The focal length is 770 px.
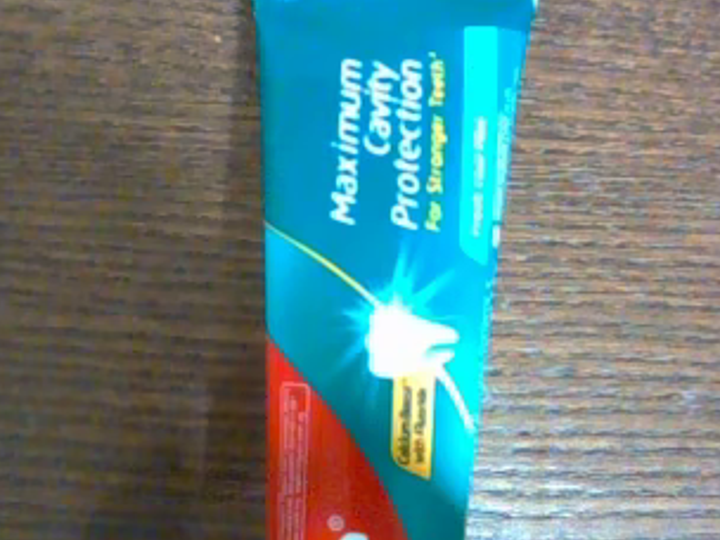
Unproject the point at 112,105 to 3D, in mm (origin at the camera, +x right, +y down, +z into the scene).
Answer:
(-31, -21, 94)

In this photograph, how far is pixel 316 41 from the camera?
9.2cm

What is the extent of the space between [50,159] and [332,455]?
0.163ft

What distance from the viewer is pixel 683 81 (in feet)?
0.370

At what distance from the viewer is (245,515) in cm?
9.7

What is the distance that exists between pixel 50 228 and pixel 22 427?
25 mm

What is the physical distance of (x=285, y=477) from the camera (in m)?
0.085

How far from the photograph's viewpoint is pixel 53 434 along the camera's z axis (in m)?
0.091

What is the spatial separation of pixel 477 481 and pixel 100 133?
0.067 meters

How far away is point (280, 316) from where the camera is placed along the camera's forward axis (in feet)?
0.286

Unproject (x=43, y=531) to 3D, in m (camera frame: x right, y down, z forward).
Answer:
(-0.040, 0.033, 0.091)

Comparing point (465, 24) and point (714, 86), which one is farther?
point (714, 86)

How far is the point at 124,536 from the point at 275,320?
35 mm

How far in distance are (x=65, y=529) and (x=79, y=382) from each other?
1.9cm

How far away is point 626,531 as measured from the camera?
0.363 feet

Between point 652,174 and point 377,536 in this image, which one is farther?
point 652,174

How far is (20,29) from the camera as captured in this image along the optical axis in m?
0.091

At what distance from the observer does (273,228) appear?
8.9 cm

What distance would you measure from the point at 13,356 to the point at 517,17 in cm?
7.3

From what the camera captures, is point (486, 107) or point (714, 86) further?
point (714, 86)

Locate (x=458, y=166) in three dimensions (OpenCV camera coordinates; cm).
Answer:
(1.0, -1.1, 8.9)
